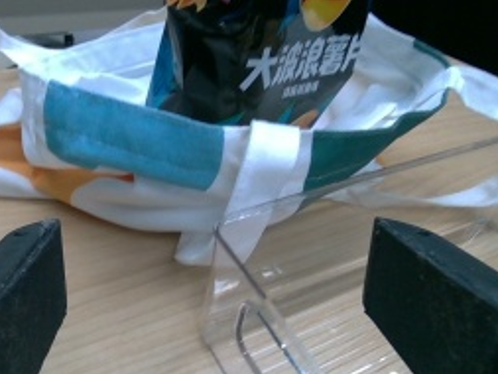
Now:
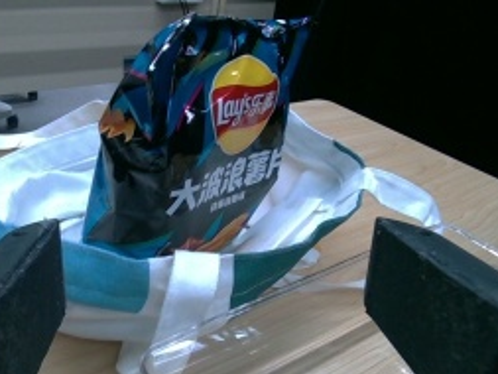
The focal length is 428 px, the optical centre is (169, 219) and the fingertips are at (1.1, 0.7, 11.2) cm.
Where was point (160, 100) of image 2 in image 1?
out of view
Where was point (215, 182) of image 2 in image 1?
[292, 60]
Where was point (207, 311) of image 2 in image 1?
[282, 190]
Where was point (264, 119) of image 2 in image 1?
out of view
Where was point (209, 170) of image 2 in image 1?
[289, 42]
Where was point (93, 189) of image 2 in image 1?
[154, 79]
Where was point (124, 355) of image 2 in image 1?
[183, 246]
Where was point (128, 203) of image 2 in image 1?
[194, 85]
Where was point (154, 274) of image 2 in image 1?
[228, 145]
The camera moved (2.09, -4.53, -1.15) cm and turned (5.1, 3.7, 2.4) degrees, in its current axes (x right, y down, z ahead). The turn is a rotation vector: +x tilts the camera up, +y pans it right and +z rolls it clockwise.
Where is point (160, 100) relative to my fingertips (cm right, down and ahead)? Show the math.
Same point in image 1: out of view, so can't triangulate
Depth ~ 21.1 cm
Right of the camera = (x - centre x) * depth / focal length = (160 - 169) * 21.1 / 428 = -0.4 cm
Down from the camera = (y - centre y) * depth / focal length = (100 - 219) * 21.1 / 428 = -5.9 cm
From the fingertips = (right, down, depth) - fingertips = (-0.4, -5.9, 21.1) - (1.1, 0.7, 11.2) = (-1.5, -6.6, 9.9) cm
Would closing now pinch that exact spot? no
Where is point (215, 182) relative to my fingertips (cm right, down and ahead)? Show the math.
Same point in image 1: (292, 60)
Lens distortion: small
With the camera's turn undone = (292, 60) rotated by (-5.1, -3.7, -2.4) degrees = (254, 100)
Parallax in y = 100 - 182 = -82 px
Pixels from centre = 100 - 219 = -119 px
Depth = (focal length * move down - pixels from centre * move ahead) / parallax = (428 * (-4.53) - (-119) * (-1.15)) / (-82) = (-1938.84 - 136.85) / (-82) = -2075.69 / (-82) = 25.3 cm
Right of the camera = (x - centre x) * depth / focal length = (215 - 169) * 25.3 / 428 = 2.7 cm
Down from the camera = (y - centre y) * depth / focal length = (182 - 219) * 25.3 / 428 = -2.2 cm
From the fingertips = (right, down, depth) - fingertips = (2.7, -2.2, 25.3) - (1.1, 0.7, 11.2) = (1.6, -2.9, 14.1) cm
Would closing now pinch that exact spot? no
